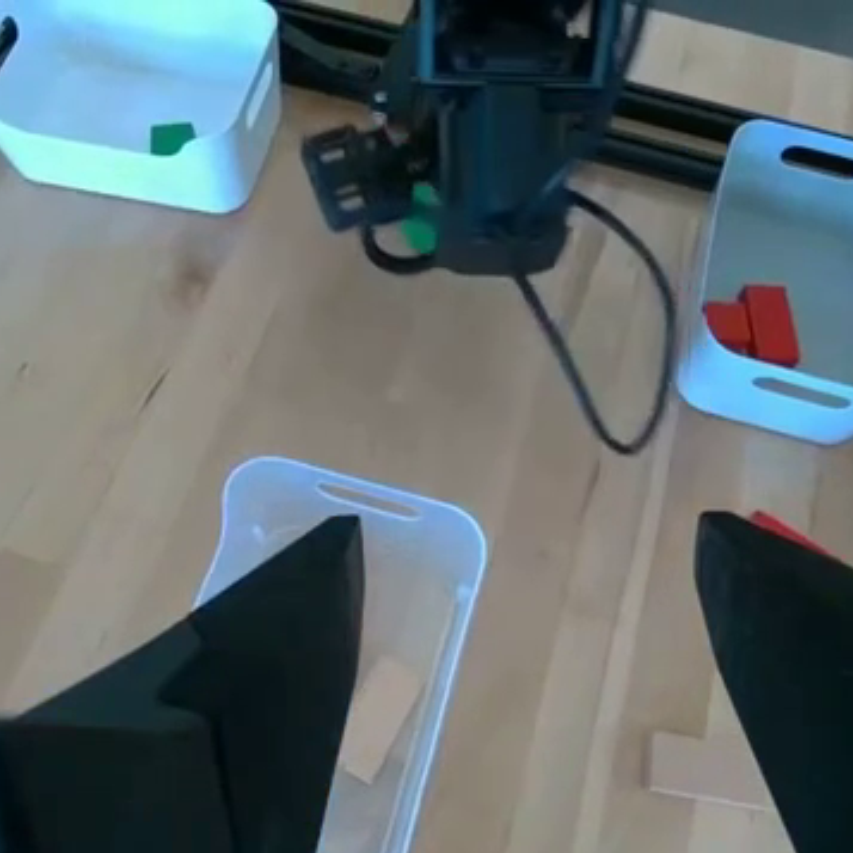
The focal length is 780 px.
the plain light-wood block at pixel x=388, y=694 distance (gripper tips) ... 0.338m
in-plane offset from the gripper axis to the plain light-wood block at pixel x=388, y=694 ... left by 0.049m, down by 0.227m
